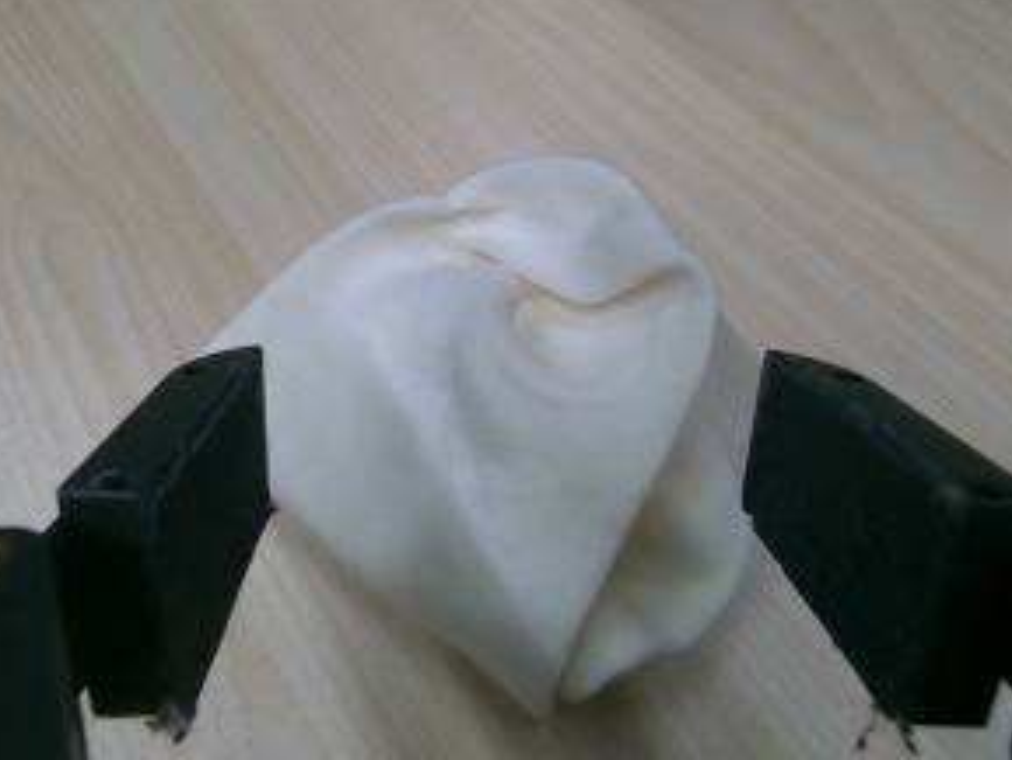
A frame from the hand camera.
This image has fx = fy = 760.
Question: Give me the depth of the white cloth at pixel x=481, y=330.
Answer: That's 13.0 cm.

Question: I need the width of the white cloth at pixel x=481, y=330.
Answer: 7.3 cm, roughly.

